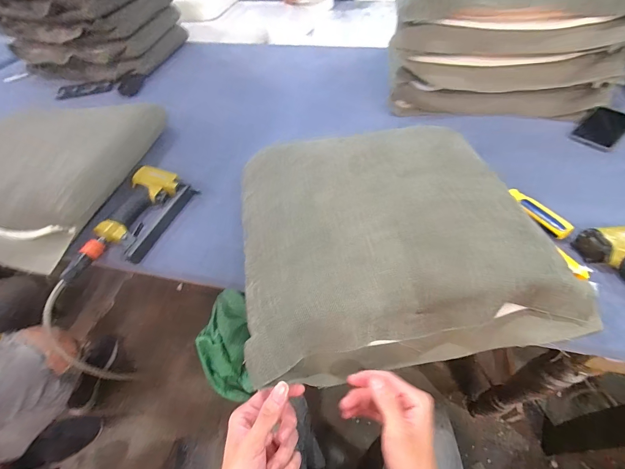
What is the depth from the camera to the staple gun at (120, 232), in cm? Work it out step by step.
Edge pixels: (162, 169), (66, 283)
Real span parallel to the image plane: about 27.6 cm
Span in pixels = sqrt((162 - 66)^2 + (283 - 169)^2) = 149 px
Focal length: about 300 px
Distance = focal length * real span / span in pixels = 300 * 27.6 / 149 = 55.6 cm
